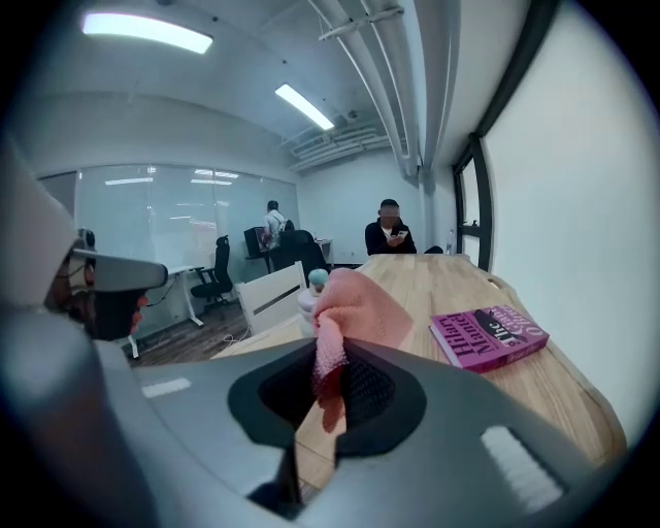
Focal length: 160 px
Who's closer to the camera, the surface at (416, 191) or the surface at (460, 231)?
the surface at (460, 231)
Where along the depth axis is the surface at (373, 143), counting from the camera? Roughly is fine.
9 ft
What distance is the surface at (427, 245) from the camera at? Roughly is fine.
8 ft
